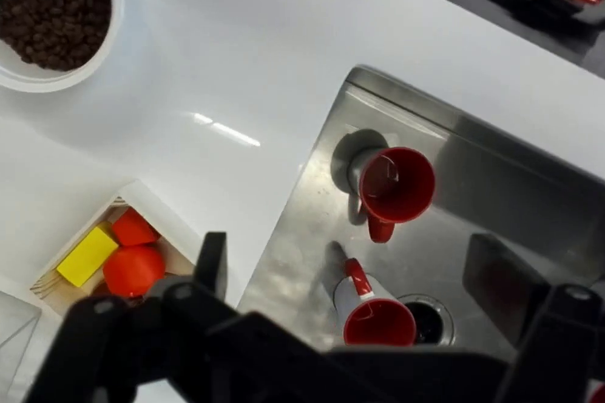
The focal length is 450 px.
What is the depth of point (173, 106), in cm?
43.4
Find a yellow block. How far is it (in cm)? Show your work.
Position in the image: (78, 266)
Edge pixels: (66, 279), (109, 233)
Apparent span = √((109 − 66)² + (279 − 233)²) = 63 px
Real span ≈ 6.2 cm
Distance from the camera = focal length × real span / apparent span = 450 × 6.2 / 63 = 44.3 cm
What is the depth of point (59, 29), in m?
0.407
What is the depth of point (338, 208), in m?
0.588
